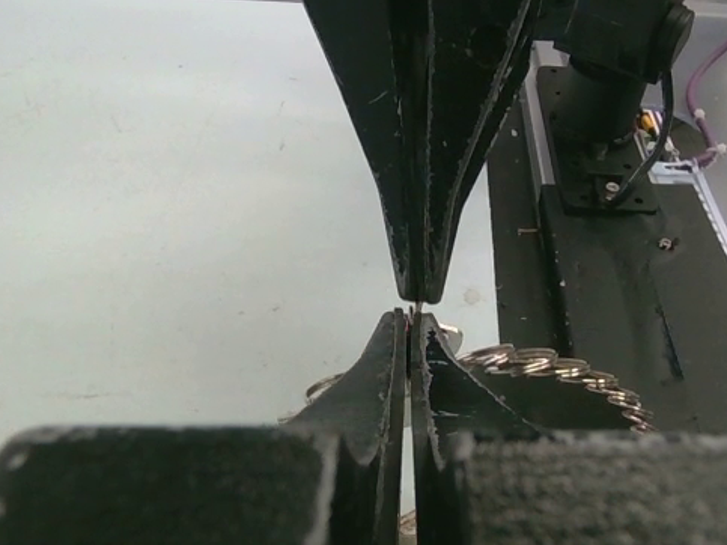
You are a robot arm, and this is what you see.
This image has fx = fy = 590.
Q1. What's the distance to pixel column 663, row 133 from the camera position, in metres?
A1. 0.416

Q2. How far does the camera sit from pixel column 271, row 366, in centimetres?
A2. 33.9

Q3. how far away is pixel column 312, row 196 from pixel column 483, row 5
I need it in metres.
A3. 0.335

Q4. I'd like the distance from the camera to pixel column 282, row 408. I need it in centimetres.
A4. 32.0

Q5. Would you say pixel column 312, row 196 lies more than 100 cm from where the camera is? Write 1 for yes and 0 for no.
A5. 0

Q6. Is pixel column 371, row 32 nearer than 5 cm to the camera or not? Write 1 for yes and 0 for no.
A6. 0

